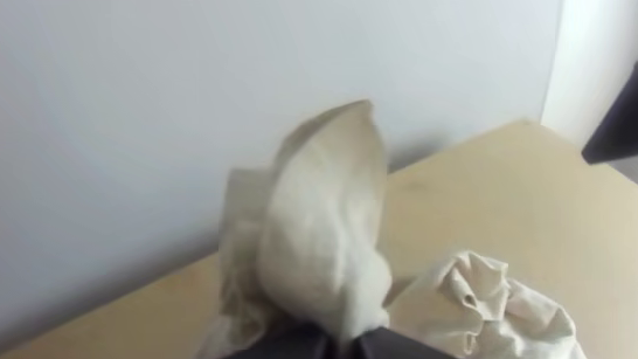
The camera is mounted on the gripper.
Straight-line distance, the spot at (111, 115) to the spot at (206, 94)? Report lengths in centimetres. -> about 11.6 centimetres
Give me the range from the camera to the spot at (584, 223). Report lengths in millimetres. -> about 428 millimetres
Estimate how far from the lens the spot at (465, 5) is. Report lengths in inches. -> about 24.1 inches
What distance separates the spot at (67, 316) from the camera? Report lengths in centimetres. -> about 47.7 centimetres
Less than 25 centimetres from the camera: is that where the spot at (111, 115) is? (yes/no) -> no
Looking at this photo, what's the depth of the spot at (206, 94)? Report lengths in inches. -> about 18.3 inches
